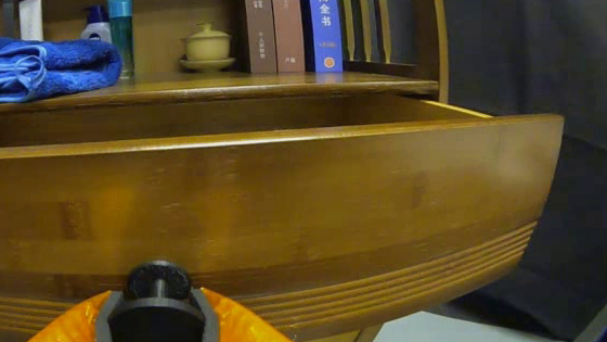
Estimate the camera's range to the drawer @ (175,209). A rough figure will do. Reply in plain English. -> The z-distance from the camera to the drawer @ (175,209) is 0.14 m.
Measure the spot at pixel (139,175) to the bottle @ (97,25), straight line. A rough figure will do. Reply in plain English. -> In the real scene, the spot at pixel (139,175) and the bottle @ (97,25) are separated by 0.47 m, point to point.
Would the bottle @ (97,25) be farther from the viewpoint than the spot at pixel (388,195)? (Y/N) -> Y
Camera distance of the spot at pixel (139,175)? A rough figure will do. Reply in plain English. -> The spot at pixel (139,175) lies at roughly 0.13 m from the camera.
